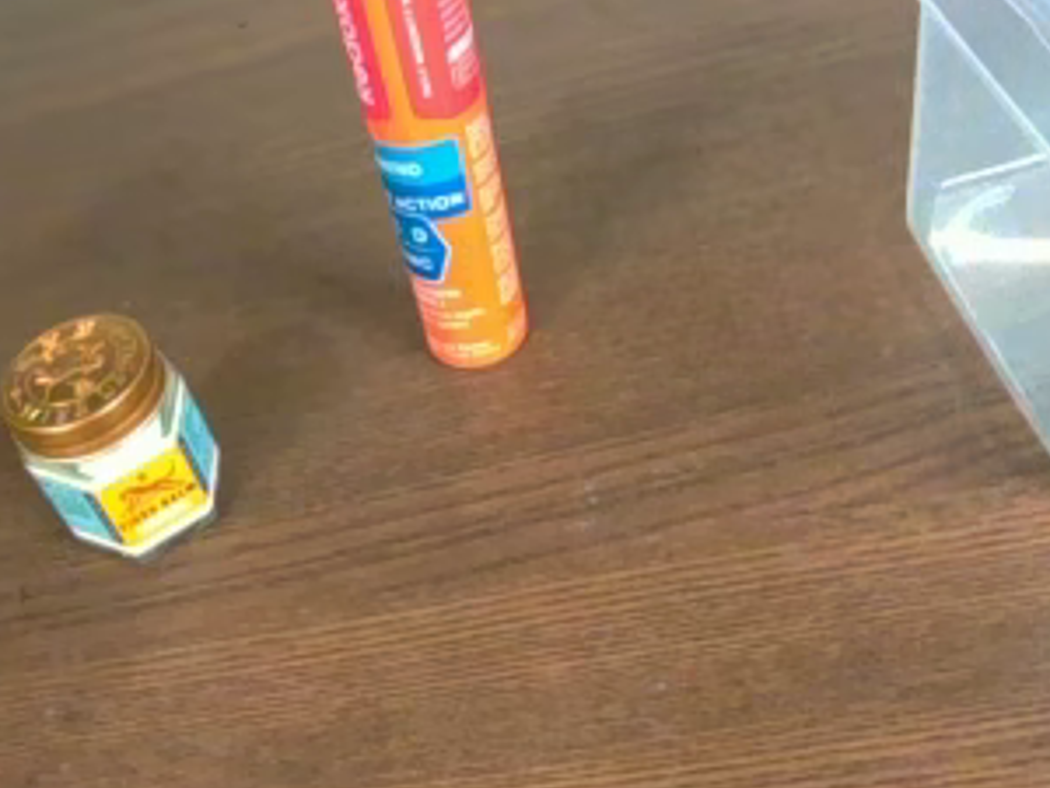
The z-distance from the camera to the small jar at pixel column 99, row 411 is 26.0cm.
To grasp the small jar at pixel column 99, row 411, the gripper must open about 4.3cm.
